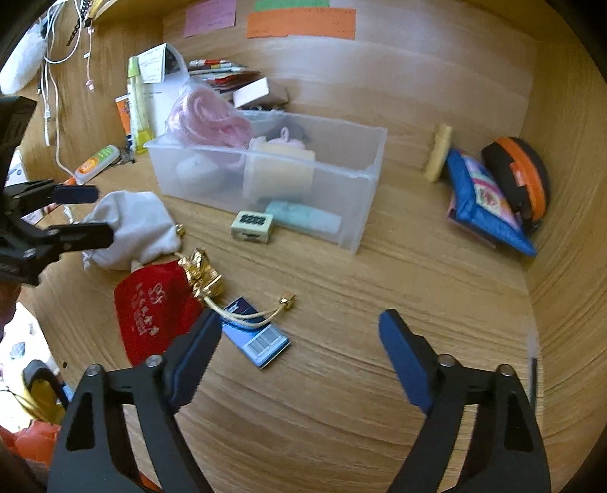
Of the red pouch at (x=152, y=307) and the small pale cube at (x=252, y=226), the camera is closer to the red pouch.
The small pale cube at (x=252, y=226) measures 3.7 cm across.
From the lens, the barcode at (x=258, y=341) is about 13.8 cm away.
